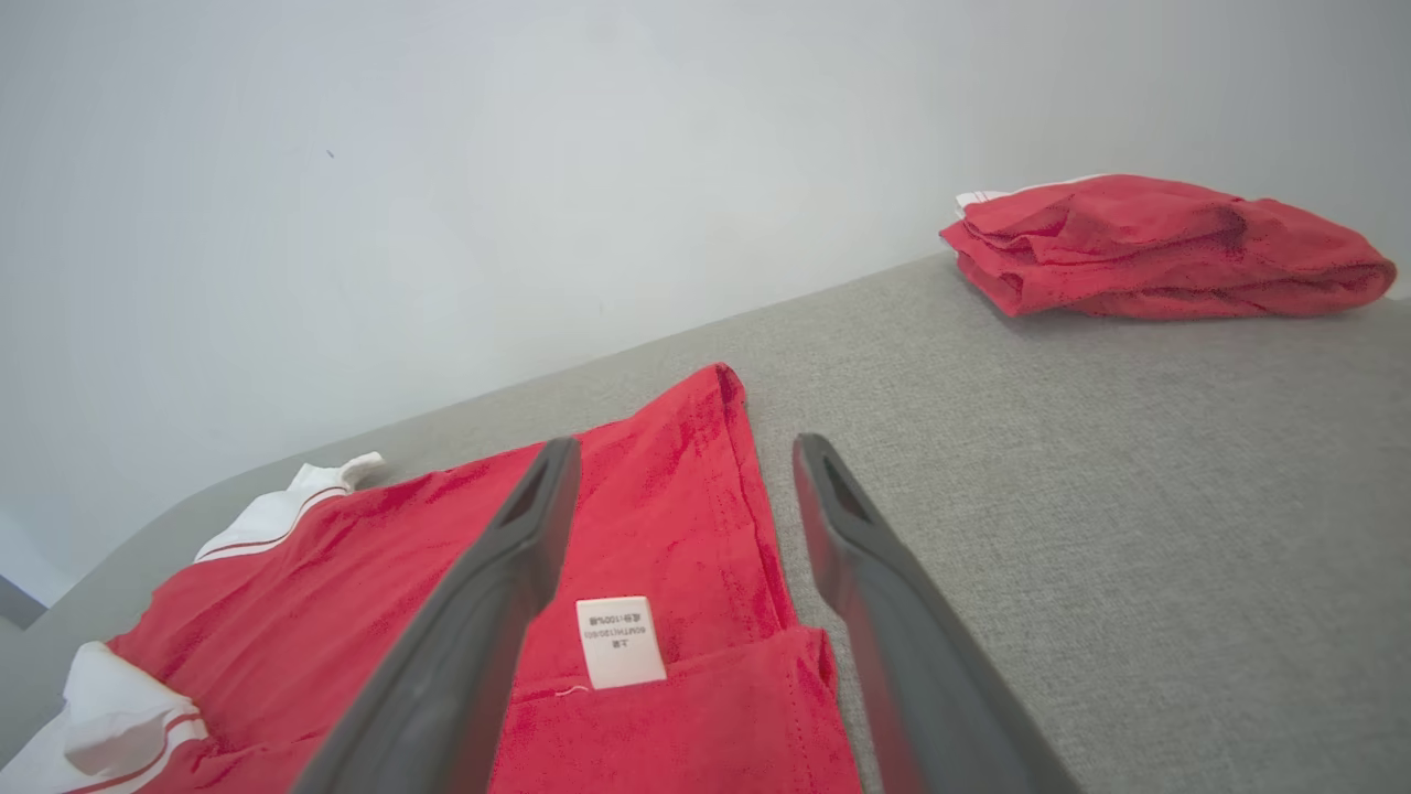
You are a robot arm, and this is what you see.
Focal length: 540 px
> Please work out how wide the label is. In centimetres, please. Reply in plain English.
Looks like 2.5 cm.
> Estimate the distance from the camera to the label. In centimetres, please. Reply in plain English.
Close to 18.2 cm.
